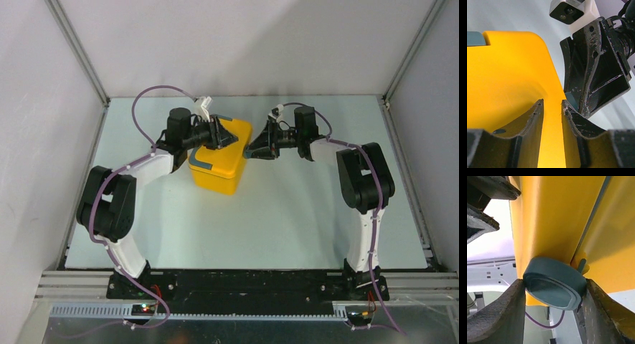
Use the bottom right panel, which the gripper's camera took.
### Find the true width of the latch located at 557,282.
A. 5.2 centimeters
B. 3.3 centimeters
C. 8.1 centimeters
B

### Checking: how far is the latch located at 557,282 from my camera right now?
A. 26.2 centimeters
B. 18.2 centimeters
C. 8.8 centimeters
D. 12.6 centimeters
D

